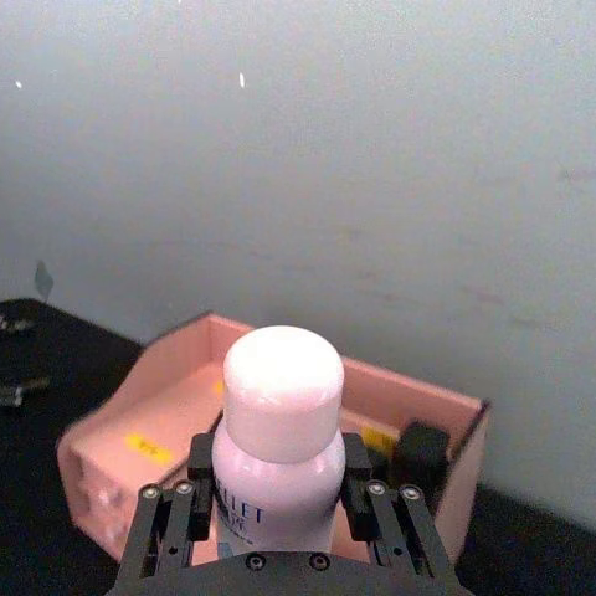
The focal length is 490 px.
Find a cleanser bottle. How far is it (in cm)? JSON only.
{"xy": [277, 446], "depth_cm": 12.8}
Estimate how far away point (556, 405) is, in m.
0.406
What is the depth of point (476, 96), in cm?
36.9
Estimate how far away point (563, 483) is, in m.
0.423
